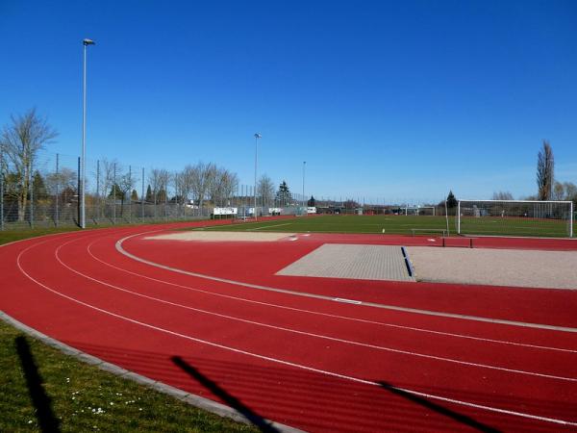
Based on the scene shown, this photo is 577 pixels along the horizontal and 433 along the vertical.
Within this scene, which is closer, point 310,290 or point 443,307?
point 443,307

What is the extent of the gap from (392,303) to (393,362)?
3.76m

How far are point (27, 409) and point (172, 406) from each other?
1.47m

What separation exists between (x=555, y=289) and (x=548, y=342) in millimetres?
5289

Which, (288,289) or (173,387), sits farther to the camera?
(288,289)

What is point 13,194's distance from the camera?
1148 inches

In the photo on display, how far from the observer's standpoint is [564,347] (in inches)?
257

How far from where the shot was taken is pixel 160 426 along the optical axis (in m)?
3.89

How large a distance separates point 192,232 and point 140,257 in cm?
1513

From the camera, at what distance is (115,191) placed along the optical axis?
141 feet

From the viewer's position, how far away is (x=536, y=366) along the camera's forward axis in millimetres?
5727

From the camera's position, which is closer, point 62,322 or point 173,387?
point 173,387

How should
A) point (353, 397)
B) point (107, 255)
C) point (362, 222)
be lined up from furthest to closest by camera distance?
point (362, 222), point (107, 255), point (353, 397)

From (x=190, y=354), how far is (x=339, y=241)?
65.7 feet

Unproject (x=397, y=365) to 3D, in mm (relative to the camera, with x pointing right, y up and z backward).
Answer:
(1561, -2125, -5746)

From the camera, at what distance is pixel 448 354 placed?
6180mm

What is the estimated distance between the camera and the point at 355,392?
4.89m

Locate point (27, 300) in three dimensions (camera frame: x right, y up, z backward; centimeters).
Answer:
(-627, -202, -966)

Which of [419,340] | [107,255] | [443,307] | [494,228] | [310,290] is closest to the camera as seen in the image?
[419,340]

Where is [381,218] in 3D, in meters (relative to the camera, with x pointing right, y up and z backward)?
(15.29, -0.40, -66.19)

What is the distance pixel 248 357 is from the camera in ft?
19.8

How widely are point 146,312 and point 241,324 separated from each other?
7.61ft

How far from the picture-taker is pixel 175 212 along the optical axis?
53.7m
